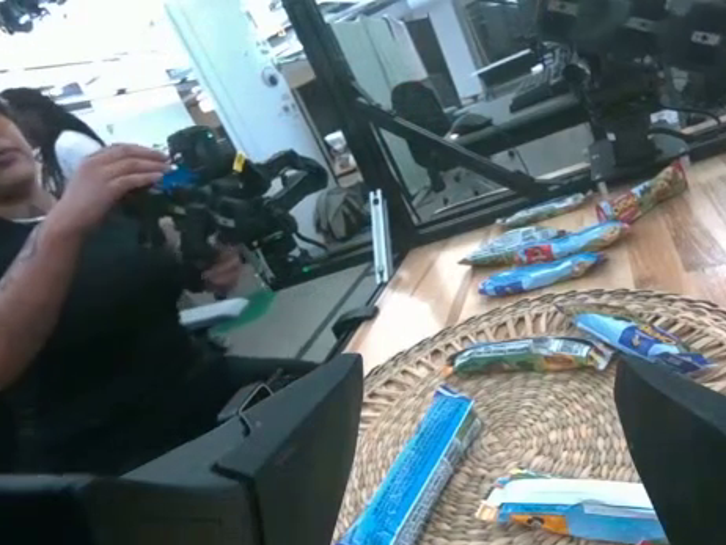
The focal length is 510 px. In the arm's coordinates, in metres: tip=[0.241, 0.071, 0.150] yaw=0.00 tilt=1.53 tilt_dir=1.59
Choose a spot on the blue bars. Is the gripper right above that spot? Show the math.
Blue bars: pixel (407, 470)
Where the gripper would land: below the picture
Gap right in the picture ≈ -0.084 m
Gap up in the picture ≈ 0.144 m
Picture right, in the arm's axes = (cos(yaw), sin(yaw)) = (cos(0.00), sin(0.00)) = (1.000, 0.000)
Picture up, in the arm's axes = (-sin(yaw), cos(yaw)) = (0.000, 1.000)
Move = gap right * picture right + gap up * picture up = -0.084 * (1.000, 0.000) + 0.144 * (0.000, 1.000) = (-0.084, 0.144) m
Target = tip + move = (0.241, 0.071) + (-0.084, 0.144) = (0.157, 0.215) m
Distance to move = sqrt((-0.084)^2 + 0.144^2) = 0.167 m
Lined up (within 0.02 m)? 0.167 >= 0.02, so no
